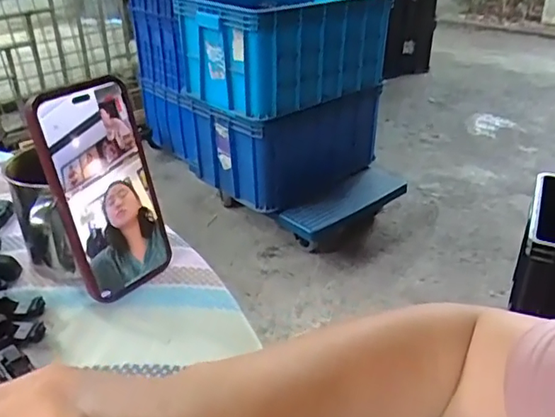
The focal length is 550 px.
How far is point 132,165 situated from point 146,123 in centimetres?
227.9

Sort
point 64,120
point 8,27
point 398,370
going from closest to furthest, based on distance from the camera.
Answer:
point 398,370 < point 64,120 < point 8,27

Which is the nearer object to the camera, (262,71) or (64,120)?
(64,120)

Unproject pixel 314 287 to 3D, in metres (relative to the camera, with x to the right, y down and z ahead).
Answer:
(0.117, 0.249, 1.730)

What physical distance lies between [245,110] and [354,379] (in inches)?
55.79

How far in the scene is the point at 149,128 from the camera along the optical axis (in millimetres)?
2588

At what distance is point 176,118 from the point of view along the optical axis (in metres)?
2.476

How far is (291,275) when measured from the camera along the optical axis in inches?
70.21

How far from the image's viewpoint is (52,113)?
1.208ft

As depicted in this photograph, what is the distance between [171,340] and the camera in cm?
38.7

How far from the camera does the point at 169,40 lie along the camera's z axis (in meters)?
2.333

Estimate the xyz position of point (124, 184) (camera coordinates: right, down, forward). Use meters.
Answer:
(-0.117, -0.019, 0.420)

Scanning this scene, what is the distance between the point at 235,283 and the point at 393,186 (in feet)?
2.477

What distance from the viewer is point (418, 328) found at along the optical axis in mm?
327

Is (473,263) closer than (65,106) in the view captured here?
No

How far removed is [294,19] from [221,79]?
11.55 inches

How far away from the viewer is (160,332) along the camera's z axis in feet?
1.292

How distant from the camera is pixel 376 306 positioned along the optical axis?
1.718m

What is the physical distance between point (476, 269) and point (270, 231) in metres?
0.731

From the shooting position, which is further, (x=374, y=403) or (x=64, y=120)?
(x=64, y=120)

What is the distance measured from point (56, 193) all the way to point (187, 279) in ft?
0.407

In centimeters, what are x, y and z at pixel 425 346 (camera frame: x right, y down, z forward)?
(8.5, 7.9, 31.6)

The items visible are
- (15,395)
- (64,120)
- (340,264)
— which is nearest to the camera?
(15,395)
